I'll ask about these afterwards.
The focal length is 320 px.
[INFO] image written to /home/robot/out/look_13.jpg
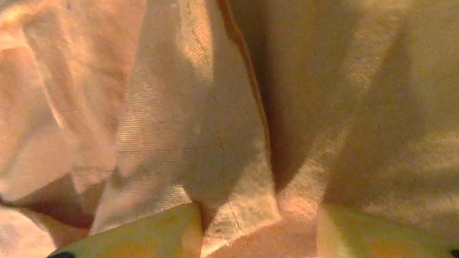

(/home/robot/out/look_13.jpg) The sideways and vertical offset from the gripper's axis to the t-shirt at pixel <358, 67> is 2.7 cm right and 4.2 cm up.
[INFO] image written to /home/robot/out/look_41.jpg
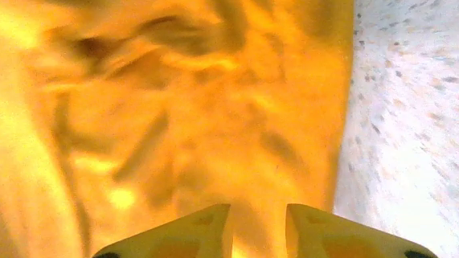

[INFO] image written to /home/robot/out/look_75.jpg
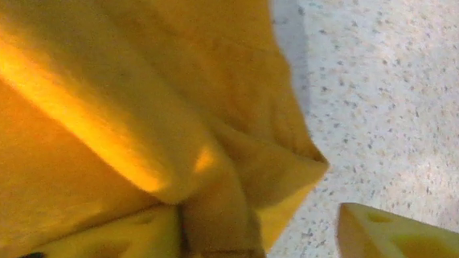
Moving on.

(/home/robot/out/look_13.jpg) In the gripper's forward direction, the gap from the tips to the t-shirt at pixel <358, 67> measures 1.5 cm.
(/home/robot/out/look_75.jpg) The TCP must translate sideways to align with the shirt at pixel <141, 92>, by 3.0 cm left.
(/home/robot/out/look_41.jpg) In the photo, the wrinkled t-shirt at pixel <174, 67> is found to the left of the gripper.
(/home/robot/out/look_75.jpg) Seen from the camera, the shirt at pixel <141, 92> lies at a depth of 7.8 cm.
